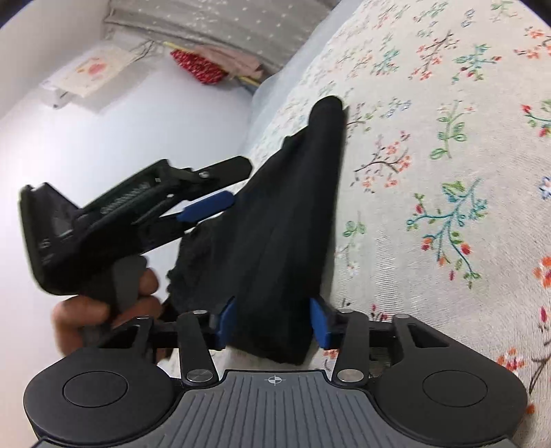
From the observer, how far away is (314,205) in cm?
18.7

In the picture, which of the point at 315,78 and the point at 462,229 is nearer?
the point at 462,229

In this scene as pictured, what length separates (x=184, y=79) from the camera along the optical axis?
205.9cm

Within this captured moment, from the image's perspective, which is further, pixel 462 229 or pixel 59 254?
pixel 59 254

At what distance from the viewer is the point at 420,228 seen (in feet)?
0.43

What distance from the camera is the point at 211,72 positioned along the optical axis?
6.872 feet

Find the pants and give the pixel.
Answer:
(285, 220)

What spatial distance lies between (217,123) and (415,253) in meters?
2.23

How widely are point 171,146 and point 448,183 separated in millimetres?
1980

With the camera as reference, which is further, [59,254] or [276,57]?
[276,57]

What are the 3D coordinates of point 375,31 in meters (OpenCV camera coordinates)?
(0.134, -0.286, 0.252)

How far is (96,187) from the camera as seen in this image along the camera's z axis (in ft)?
4.53

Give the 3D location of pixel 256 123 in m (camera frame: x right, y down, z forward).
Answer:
(-0.097, -0.515, 1.068)

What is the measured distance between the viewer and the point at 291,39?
1778mm

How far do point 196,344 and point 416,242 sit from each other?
123 mm

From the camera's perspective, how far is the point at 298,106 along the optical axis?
0.45 meters

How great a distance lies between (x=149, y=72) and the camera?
190.0 cm

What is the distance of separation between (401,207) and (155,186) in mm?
154
